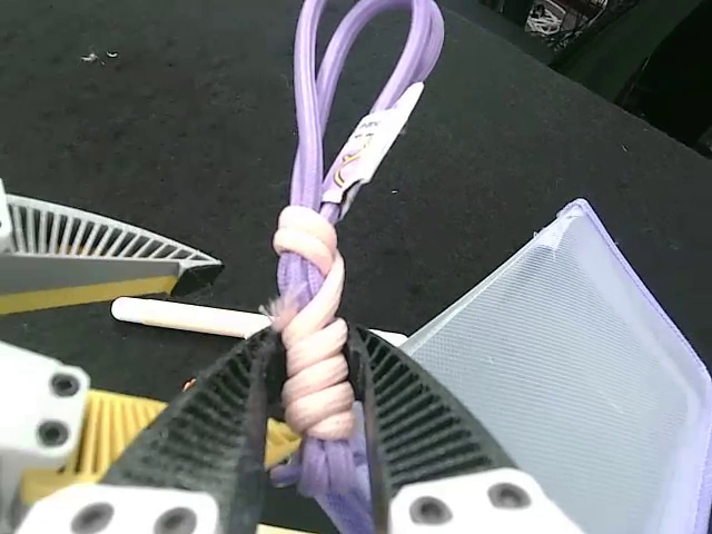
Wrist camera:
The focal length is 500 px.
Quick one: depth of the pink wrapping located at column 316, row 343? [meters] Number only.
0.120
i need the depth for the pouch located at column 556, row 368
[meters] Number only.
0.255
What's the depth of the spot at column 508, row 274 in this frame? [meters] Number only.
0.284
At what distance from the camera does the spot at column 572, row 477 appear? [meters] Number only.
0.228
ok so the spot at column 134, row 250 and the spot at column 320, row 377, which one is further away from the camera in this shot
spot at column 134, row 250
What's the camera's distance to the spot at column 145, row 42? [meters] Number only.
0.363
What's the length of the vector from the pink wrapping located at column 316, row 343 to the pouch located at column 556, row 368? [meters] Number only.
0.179
